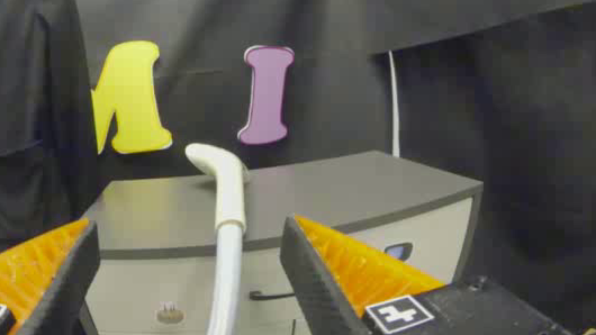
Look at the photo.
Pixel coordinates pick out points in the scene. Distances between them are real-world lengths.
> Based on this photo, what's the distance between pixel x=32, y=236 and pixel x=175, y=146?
It's about 57.3 cm.
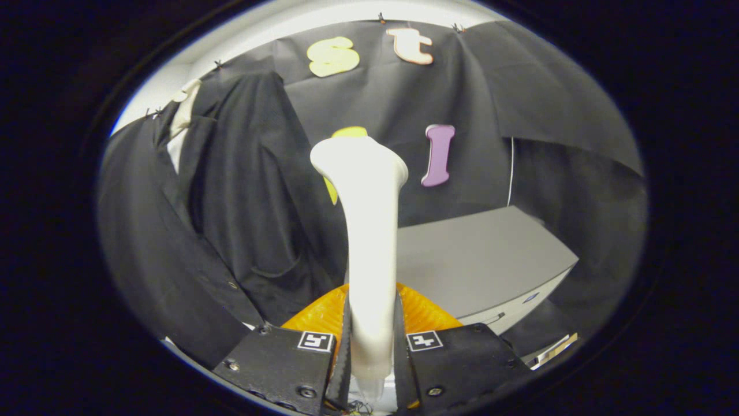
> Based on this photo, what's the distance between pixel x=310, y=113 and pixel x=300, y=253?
It's about 58.8 cm.
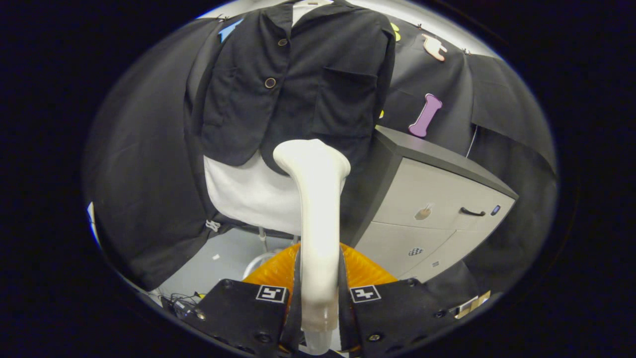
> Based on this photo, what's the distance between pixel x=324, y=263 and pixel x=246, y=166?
It's about 26.7 cm.
